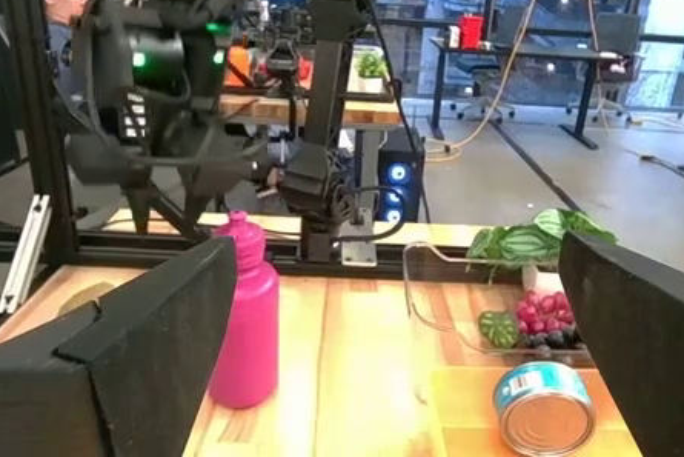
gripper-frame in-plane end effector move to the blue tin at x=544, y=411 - right: 5.8 inches; down: 11.2 inches
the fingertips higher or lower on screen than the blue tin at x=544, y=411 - higher
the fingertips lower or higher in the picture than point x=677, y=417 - higher
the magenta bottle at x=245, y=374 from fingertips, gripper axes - left: 4.8 inches; down: 11.2 inches; forward: 10.9 inches
